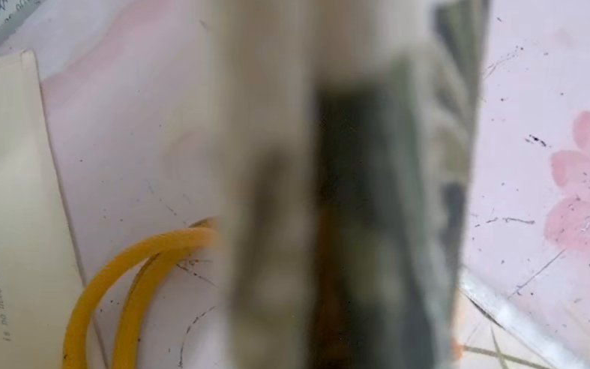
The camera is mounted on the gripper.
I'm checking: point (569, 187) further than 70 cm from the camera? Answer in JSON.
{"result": false}
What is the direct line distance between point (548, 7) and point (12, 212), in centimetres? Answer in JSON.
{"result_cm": 41.4}
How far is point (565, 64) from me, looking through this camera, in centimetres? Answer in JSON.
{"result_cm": 35.5}
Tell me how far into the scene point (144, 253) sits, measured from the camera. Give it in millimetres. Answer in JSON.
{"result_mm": 317}
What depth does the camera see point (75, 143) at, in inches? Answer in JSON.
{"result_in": 16.0}
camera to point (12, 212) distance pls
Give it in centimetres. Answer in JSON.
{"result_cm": 36.8}
